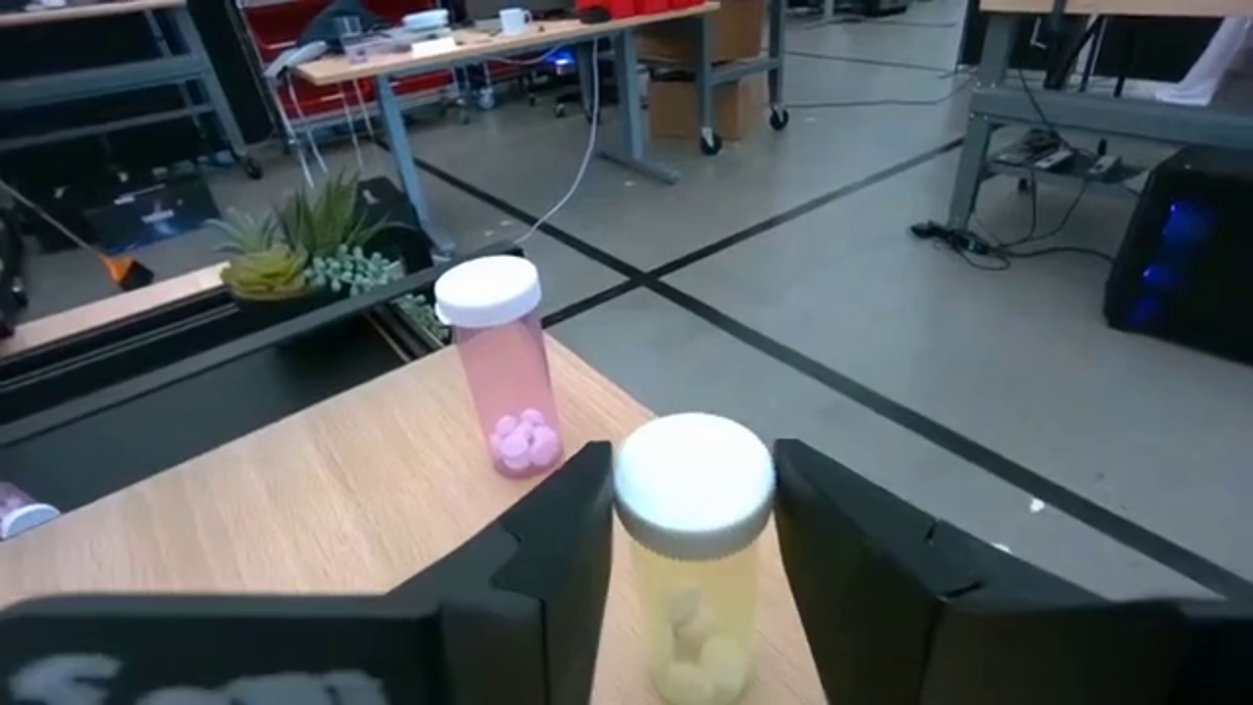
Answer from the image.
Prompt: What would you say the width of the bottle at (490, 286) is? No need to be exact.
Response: Roughly 2 cm.

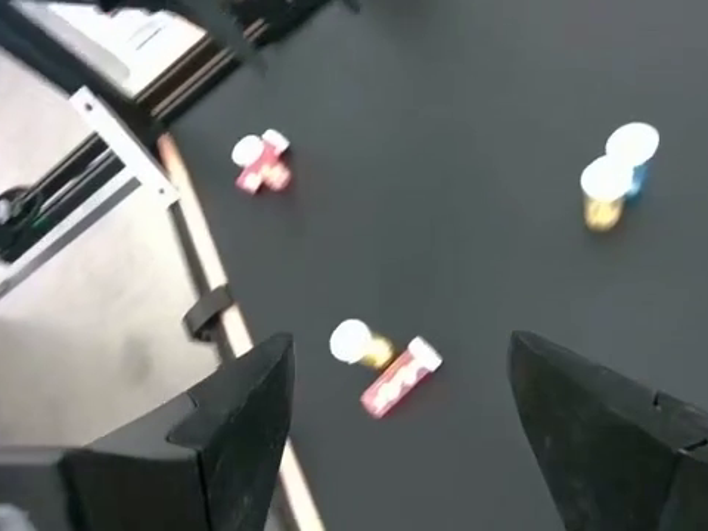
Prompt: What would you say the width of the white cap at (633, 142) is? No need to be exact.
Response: Roughly 3 cm.

